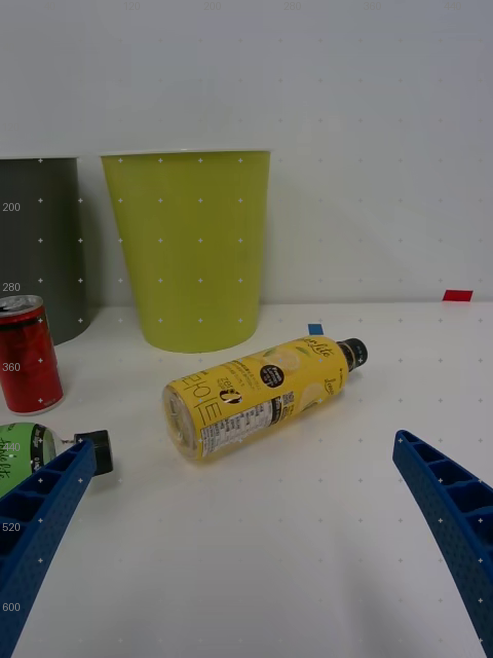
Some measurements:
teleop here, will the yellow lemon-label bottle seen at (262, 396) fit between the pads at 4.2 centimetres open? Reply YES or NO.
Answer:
NO
